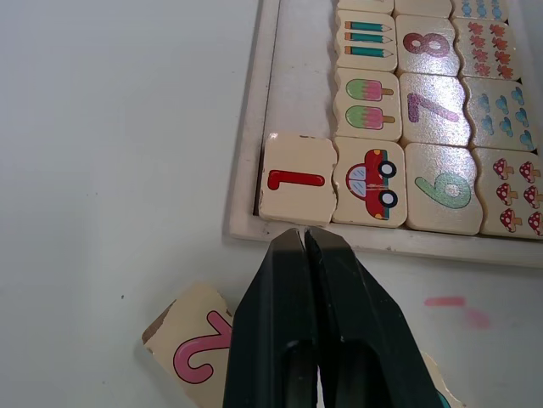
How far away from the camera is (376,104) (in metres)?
0.140

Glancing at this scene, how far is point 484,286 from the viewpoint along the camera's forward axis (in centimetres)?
11.8

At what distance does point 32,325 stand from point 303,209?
9.9cm

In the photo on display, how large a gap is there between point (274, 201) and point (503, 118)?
0.344 feet

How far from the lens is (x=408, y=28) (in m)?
0.156

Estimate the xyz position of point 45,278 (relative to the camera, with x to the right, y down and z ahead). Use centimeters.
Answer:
(-7.9, 2.6, 11.4)

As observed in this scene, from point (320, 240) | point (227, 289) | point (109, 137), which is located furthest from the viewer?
point (109, 137)

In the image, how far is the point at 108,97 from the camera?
0.142 m

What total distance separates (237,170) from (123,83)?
6.7 centimetres

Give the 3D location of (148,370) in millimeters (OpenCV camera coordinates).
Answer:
(-39, 52, 105)

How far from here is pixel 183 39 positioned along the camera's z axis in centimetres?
15.5

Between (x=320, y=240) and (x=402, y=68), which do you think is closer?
(x=320, y=240)

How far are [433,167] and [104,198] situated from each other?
0.417 feet

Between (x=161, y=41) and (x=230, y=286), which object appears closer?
(x=230, y=286)

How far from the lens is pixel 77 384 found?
0.336ft

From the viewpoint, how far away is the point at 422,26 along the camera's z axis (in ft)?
0.514

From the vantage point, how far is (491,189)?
12.7 centimetres

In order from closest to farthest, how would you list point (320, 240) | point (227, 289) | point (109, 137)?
point (320, 240)
point (227, 289)
point (109, 137)

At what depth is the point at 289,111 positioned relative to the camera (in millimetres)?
140

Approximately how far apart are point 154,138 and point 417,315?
11.9cm

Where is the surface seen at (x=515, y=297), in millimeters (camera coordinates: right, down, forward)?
(86, 33, 116)

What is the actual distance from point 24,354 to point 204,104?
110 mm
